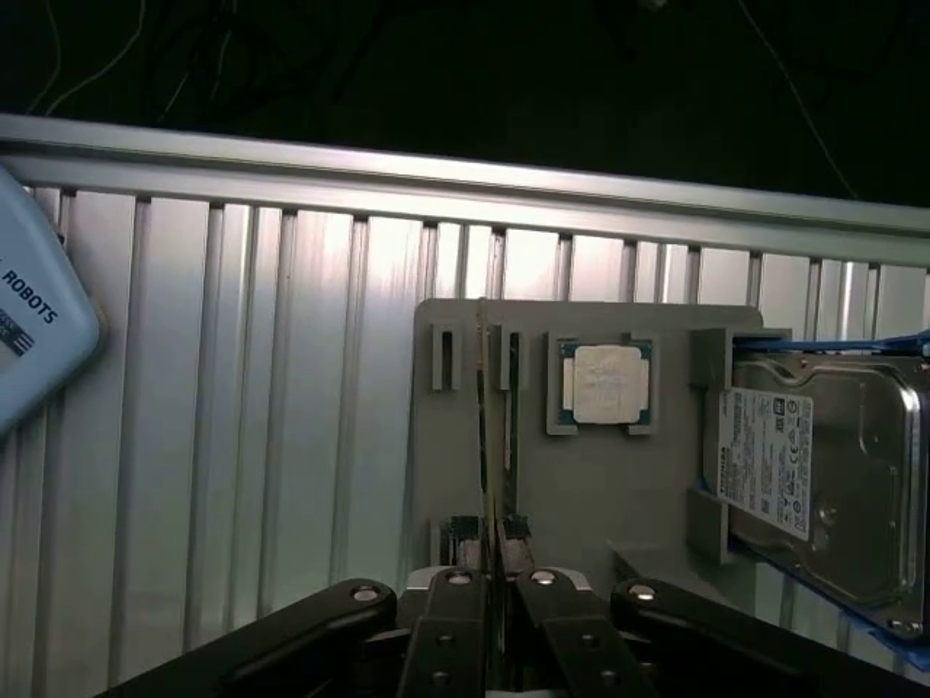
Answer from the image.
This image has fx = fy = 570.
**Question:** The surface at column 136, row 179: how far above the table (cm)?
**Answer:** 0.0 cm

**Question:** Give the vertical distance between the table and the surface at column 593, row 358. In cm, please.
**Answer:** 2.4 cm

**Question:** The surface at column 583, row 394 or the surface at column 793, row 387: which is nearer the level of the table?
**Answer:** The surface at column 583, row 394

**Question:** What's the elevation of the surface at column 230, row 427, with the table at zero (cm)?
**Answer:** 0.0 cm

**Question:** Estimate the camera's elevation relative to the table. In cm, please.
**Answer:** 32.8 cm

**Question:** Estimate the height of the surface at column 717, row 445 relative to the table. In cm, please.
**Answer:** 3.3 cm

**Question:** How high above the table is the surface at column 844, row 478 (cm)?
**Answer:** 12.4 cm

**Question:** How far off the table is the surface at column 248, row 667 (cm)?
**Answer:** 24.7 cm

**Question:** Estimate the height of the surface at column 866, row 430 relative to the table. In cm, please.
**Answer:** 13.4 cm

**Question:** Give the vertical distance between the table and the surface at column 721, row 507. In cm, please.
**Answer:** 4.7 cm

